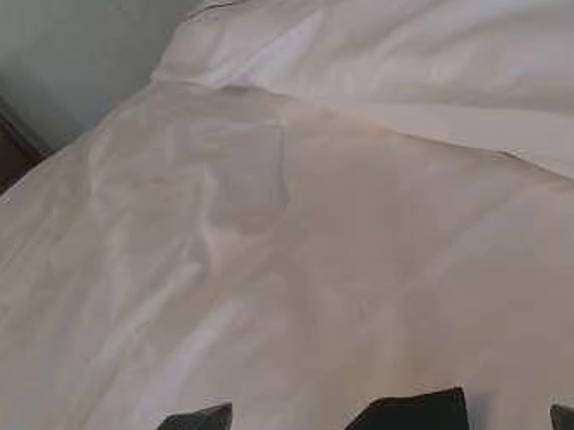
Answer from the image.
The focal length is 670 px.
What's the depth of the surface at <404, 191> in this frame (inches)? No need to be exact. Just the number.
17
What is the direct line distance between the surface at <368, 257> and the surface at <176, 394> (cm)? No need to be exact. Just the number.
14
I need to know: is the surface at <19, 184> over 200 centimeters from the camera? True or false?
False.
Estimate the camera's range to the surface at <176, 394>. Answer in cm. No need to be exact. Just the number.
41
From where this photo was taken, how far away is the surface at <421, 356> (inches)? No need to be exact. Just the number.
12
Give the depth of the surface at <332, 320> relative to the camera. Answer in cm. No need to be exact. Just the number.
37
